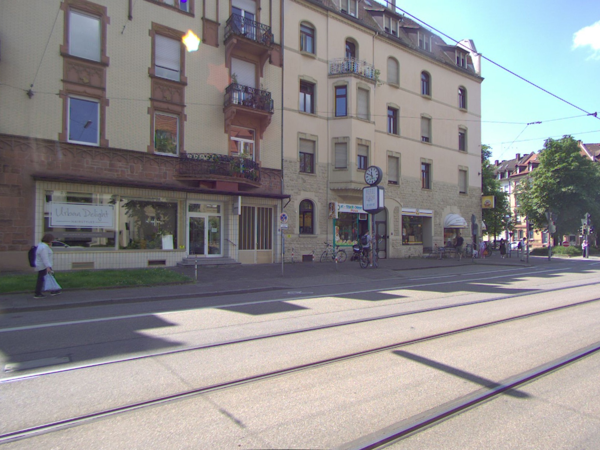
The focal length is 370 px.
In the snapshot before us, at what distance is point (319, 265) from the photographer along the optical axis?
60.8ft

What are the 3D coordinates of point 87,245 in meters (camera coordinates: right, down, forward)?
(-9.87, 0.90, 16.84)

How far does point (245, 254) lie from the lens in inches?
782

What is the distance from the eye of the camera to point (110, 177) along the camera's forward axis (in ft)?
51.7

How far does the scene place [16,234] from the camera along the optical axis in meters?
13.8

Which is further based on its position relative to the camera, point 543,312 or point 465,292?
point 465,292

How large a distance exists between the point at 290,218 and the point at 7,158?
13203mm

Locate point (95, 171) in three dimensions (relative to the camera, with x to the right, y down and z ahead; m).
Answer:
(-8.67, -2.20, 15.43)

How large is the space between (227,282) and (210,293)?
5.06 feet

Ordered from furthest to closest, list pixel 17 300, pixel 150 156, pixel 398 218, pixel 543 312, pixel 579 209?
pixel 579 209 > pixel 398 218 > pixel 150 156 > pixel 17 300 > pixel 543 312

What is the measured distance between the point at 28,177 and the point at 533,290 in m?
18.0

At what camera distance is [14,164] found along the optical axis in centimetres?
1381

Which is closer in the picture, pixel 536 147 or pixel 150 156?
pixel 150 156

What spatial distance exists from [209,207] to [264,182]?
3.63m

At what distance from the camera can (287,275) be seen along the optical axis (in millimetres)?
14580

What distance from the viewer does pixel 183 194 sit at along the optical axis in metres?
17.6

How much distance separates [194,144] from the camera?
59.1ft

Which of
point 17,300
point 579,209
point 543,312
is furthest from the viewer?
point 579,209

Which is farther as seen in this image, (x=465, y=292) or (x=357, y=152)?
(x=357, y=152)

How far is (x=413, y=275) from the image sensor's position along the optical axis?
16.8 m

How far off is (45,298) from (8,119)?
353 inches

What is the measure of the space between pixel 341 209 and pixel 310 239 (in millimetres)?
6079

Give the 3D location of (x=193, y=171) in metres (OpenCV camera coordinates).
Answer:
(-5.21, -2.51, 17.96)
